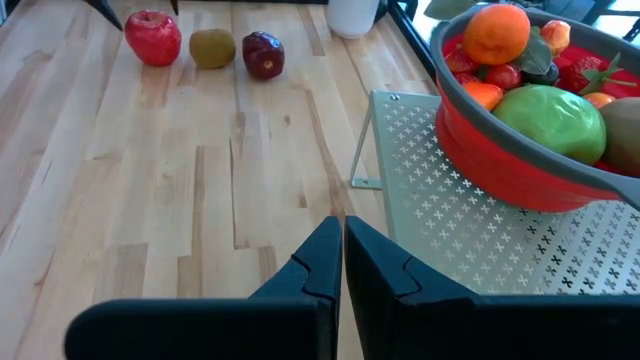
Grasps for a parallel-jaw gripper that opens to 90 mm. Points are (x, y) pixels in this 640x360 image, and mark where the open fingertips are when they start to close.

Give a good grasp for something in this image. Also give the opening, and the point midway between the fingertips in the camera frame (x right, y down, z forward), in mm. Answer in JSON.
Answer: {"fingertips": [[184, 57], [237, 45]], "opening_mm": 89, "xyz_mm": [-170, -204, 520]}

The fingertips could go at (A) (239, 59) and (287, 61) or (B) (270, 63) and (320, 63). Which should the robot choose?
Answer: A

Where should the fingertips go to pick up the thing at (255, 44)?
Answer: [[235, 53], [290, 63]]

